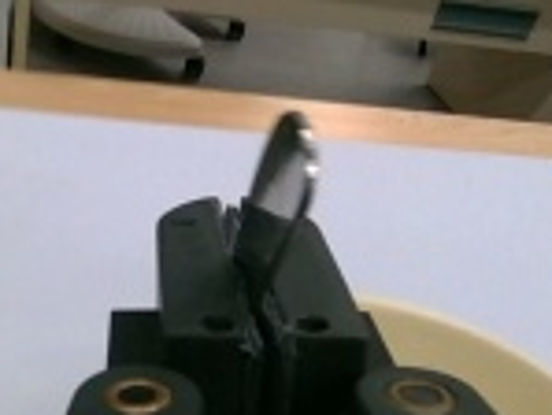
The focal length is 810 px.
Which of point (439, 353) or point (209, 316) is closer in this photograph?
point (209, 316)

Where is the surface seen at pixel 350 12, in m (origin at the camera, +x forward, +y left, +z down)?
(1.573, -0.133, -0.368)

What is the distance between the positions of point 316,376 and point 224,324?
11mm

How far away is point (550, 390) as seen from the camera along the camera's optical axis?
21.0cm

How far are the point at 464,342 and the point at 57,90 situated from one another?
0.331m

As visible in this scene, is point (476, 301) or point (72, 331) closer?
point (72, 331)

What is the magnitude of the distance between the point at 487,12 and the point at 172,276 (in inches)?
64.77

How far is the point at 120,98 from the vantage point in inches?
19.18

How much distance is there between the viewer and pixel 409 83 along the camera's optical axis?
230.2 cm

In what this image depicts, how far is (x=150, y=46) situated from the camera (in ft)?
6.276

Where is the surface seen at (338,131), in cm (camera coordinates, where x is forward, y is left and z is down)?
(51.7, -3.7, -4.7)

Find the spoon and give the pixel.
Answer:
[287,172]

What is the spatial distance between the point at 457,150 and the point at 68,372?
0.343 meters

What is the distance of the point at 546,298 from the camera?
374mm

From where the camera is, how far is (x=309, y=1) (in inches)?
60.59

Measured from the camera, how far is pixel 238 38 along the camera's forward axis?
2275 mm

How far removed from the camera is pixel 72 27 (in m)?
1.871
